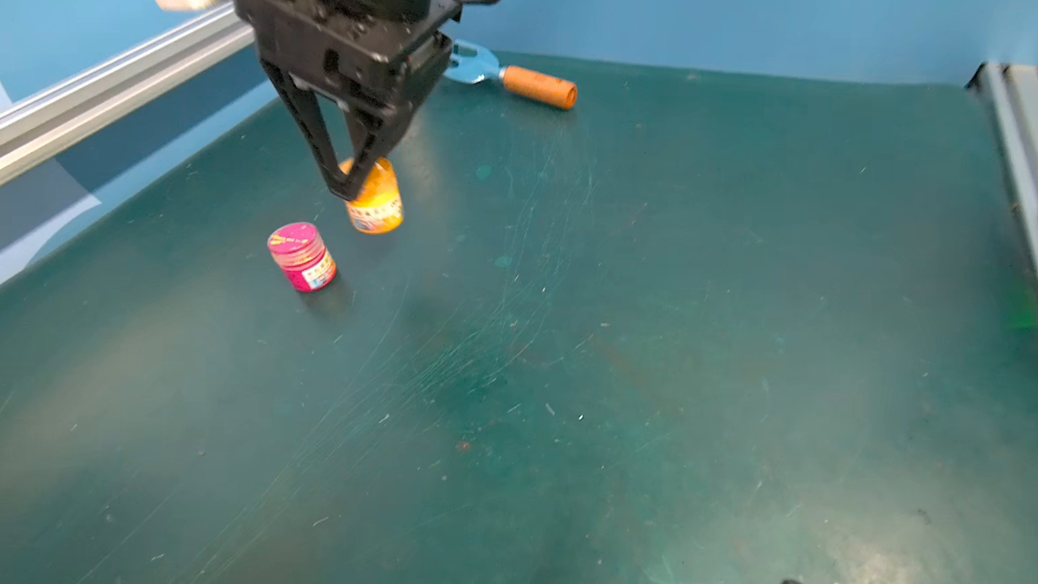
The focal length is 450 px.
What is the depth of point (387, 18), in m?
0.188
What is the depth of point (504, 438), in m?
0.242
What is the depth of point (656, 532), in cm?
20.9
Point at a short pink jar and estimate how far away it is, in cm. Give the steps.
Position in the image: (300, 254)
Opposite edges: (281, 269), (325, 245)
Span in the image = √((325 - 281)² + (269 - 245)²) = 50 px
Real span ≈ 3.2 cm
Depth = focal length × real span / span in the image = 450 × 3.2 / 50 = 28.8 cm
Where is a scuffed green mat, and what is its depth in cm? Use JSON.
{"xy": [673, 357], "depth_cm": 26.6}
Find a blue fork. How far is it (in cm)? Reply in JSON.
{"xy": [513, 80], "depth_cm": 45.4}
